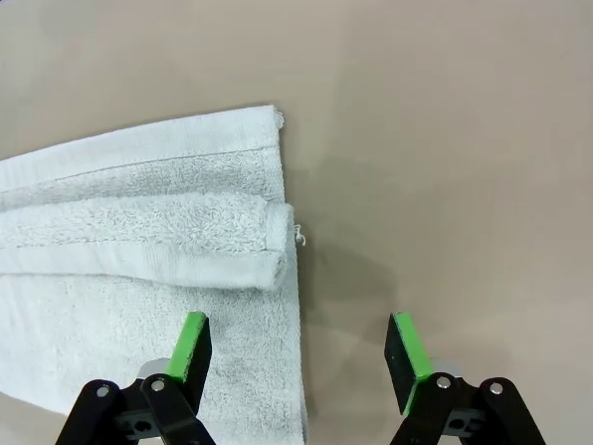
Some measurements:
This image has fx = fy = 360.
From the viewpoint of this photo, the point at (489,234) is 13.5 cm away.
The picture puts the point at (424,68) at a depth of 12.4 cm.
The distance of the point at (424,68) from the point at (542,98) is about 5.4 cm.
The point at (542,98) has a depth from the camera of 11.9 cm.
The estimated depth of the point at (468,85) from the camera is 12.3 cm.
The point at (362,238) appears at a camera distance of 14.2 cm.
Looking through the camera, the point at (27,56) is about 14.1 cm away.
